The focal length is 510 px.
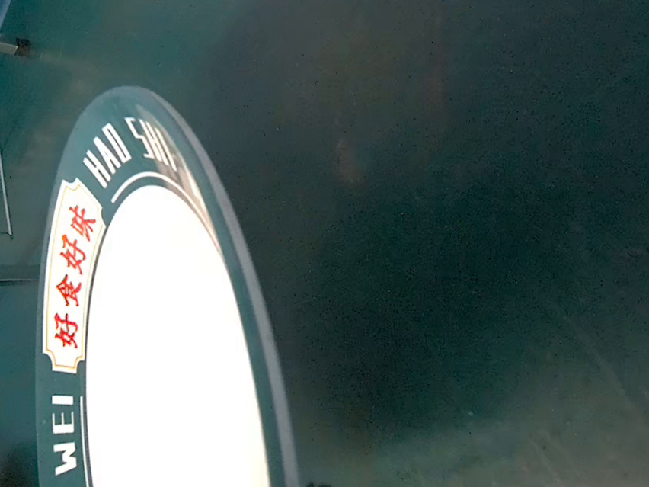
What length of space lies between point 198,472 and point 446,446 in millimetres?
91

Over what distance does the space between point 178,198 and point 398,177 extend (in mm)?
94

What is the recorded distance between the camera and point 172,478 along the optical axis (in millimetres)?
164

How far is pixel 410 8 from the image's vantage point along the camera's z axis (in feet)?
0.664

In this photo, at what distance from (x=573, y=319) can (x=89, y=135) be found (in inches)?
6.58

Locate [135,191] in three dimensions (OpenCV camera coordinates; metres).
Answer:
(-0.063, -0.016, 0.163)

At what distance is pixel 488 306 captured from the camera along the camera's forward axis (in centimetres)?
18.2

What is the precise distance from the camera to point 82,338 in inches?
8.13

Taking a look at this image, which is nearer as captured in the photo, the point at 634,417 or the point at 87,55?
the point at 634,417

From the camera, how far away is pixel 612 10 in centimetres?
16.0

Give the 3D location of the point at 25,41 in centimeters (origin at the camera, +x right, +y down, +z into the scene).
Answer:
(-30.0, -19.0, 47.8)

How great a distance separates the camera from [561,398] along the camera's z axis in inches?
6.61

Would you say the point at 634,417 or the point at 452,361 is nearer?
the point at 634,417

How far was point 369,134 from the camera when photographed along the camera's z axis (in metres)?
0.215

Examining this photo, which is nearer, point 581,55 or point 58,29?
point 581,55

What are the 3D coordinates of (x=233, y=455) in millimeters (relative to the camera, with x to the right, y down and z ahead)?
(-25, 53, 136)

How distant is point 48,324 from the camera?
0.218 metres

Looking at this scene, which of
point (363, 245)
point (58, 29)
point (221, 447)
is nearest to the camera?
point (221, 447)

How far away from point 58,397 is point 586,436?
201mm

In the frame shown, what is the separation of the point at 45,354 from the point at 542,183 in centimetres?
21.1

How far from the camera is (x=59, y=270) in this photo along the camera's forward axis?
0.690ft

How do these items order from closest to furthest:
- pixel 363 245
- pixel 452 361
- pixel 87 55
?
pixel 452 361, pixel 363 245, pixel 87 55

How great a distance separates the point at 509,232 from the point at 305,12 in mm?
134
